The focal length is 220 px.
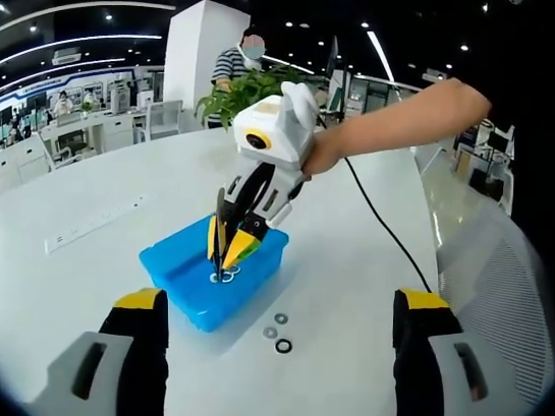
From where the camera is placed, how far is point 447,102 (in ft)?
0.63

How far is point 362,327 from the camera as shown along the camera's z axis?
0.729 ft

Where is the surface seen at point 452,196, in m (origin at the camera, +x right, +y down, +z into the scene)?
(3.125, -0.146, 2.898)

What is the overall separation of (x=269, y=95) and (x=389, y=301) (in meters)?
0.60

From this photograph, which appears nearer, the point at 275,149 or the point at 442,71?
the point at 275,149

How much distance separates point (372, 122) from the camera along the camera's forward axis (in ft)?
0.79

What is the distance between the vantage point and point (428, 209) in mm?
534

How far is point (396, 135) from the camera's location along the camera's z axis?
0.24 meters

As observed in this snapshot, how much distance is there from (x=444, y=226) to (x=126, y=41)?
7.24 metres

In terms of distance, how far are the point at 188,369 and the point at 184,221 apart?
27.6cm

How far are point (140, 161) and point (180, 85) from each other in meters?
2.88

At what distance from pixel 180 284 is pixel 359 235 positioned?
0.33 metres

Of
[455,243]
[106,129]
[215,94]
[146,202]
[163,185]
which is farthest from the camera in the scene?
[106,129]

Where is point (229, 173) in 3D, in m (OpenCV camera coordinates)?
(-0.139, -0.100, 0.608)

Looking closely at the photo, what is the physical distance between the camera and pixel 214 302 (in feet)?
0.61

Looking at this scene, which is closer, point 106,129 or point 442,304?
point 442,304

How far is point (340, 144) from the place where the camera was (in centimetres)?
25.5

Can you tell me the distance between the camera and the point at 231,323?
217 millimetres

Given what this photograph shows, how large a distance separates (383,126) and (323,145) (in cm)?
8.6

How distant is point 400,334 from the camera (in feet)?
0.23

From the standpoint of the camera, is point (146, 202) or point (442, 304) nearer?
point (442, 304)

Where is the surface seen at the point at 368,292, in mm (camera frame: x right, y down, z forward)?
(129, 123, 272)

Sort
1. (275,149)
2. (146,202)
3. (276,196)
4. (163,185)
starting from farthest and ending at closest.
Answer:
(163,185) → (146,202) → (276,196) → (275,149)
